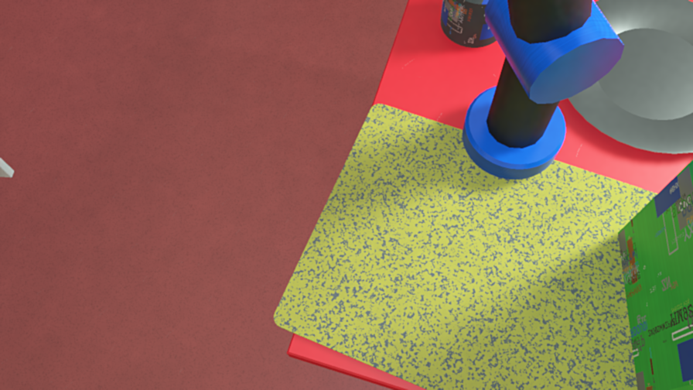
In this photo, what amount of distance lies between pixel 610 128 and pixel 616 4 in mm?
187

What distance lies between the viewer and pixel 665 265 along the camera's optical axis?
53.3 centimetres

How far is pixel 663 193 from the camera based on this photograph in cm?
54.1

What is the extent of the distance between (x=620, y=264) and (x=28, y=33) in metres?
1.605

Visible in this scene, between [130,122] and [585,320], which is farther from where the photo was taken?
[130,122]

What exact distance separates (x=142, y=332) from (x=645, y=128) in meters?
1.036

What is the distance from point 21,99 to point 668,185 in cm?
152.3

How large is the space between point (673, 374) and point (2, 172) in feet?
1.915

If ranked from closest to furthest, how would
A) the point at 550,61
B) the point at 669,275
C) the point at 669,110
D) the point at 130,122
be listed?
the point at 550,61 → the point at 669,275 → the point at 669,110 → the point at 130,122

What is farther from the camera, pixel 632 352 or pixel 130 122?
pixel 130 122

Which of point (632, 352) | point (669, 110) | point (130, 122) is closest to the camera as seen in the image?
point (632, 352)

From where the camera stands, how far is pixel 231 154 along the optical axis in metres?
1.428

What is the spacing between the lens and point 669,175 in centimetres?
67.7

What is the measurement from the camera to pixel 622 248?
63.4 cm

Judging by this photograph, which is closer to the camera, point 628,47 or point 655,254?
point 655,254

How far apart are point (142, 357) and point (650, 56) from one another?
3.535 feet

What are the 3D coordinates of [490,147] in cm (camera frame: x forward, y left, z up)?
(66.2, -16.1, 5.3)

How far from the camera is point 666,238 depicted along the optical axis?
20.98 inches

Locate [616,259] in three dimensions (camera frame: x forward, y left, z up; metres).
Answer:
(0.637, -0.290, -0.069)

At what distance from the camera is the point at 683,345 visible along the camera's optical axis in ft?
1.624

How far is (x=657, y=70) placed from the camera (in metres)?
0.730

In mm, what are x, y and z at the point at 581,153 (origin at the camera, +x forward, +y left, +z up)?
(694, -274, 48)

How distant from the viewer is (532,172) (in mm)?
668
